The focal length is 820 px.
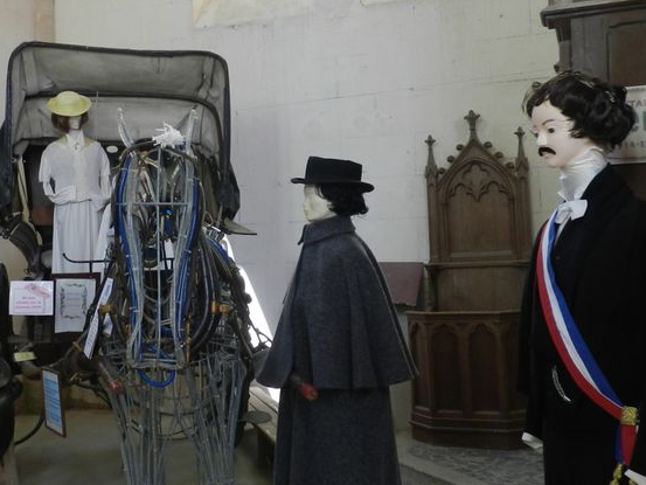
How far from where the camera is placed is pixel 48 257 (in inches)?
180

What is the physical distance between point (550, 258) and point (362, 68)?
4372 millimetres

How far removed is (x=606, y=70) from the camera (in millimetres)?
2395

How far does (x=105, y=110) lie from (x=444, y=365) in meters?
2.60

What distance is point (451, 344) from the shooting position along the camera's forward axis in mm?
5175

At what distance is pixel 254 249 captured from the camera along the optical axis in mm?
6446

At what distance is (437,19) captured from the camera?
5960 millimetres

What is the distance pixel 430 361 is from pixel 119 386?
2.79 m

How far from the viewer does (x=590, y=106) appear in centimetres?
192

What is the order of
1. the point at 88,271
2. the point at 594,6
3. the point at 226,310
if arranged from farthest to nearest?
the point at 88,271 → the point at 226,310 → the point at 594,6

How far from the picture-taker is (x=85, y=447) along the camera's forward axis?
210 inches

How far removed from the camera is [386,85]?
6.06 meters

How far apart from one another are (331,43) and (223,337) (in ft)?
12.5

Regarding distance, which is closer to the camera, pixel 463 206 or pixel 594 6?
pixel 594 6

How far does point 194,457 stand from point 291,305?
9.65 ft

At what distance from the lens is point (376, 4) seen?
241 inches

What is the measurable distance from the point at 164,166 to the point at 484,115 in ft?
11.4

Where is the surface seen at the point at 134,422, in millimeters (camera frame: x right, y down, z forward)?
(-656, 625, 2846)

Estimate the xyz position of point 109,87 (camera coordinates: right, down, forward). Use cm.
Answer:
(-131, -95, 491)

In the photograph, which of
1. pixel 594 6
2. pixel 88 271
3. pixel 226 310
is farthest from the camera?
pixel 88 271

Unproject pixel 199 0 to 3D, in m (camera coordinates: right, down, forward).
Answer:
(-1.02, -2.00, 6.66)

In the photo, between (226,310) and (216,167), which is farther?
(216,167)
